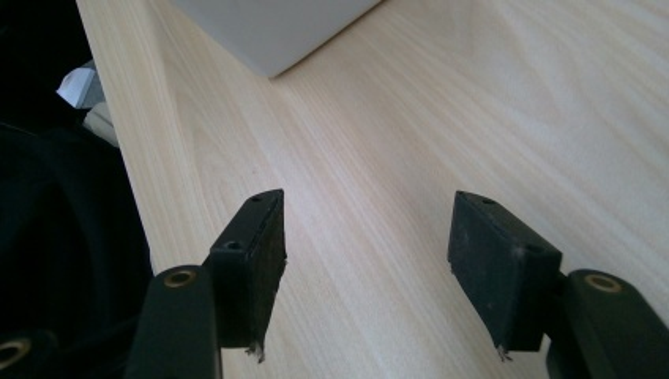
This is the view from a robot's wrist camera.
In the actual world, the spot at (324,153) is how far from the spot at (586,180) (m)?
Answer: Around 0.128 meters
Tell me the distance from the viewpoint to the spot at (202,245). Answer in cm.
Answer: Around 21.7 centimeters
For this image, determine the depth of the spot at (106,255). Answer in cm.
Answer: Around 29.9 centimeters
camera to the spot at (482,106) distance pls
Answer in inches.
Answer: Around 6.8 inches
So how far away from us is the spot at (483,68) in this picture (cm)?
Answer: Around 17.7 centimeters
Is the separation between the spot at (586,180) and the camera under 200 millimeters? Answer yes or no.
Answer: Yes
